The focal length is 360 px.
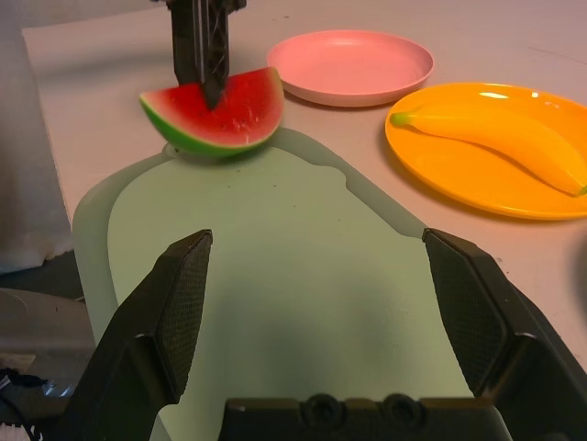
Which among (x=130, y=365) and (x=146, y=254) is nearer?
(x=130, y=365)

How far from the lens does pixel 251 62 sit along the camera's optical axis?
424mm

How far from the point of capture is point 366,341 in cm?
17.5

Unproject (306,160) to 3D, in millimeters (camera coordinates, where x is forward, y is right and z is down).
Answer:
(281, 14, -46)

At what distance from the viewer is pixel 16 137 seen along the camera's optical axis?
870mm

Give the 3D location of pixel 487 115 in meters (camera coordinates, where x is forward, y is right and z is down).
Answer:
(0.287, 0.160, -0.084)

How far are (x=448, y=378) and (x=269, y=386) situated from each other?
3.15 inches

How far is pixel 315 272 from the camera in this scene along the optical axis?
0.206 meters

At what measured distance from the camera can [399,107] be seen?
11.90 inches

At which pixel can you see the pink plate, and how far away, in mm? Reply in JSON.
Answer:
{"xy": [355, 65], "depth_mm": 398}

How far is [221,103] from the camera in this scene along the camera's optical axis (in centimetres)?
27.3

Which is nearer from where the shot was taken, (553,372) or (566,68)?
(553,372)

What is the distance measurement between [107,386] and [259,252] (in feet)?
0.499

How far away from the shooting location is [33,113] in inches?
33.40

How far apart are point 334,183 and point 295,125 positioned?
8.7 cm

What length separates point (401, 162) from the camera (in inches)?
10.93

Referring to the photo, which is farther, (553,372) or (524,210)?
(524,210)

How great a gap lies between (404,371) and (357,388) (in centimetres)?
2.4
